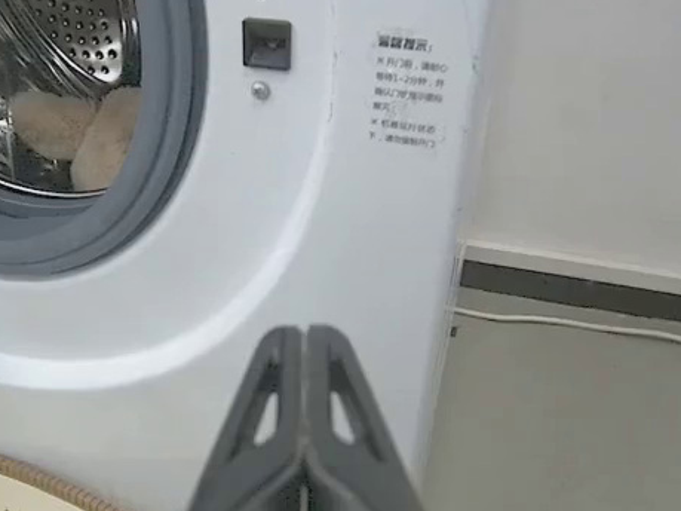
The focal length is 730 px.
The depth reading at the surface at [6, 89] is 24.6 in.
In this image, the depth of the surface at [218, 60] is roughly 13.6 in.
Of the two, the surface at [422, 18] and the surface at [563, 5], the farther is the surface at [563, 5].
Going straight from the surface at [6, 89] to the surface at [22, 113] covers 1.2 in.
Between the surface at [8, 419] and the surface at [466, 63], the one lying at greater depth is the surface at [8, 419].
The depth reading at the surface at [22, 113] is 24.2 in.
